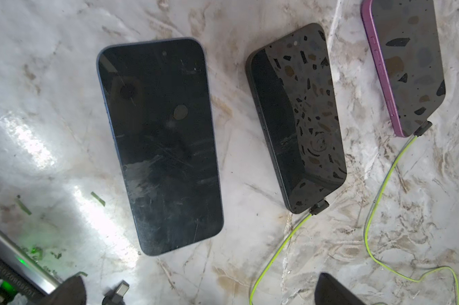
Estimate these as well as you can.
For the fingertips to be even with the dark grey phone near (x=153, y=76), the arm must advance 95 mm.
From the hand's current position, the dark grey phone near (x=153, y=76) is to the left.
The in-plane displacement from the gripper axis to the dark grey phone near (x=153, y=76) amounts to 31 mm to the left and 65 mm up.
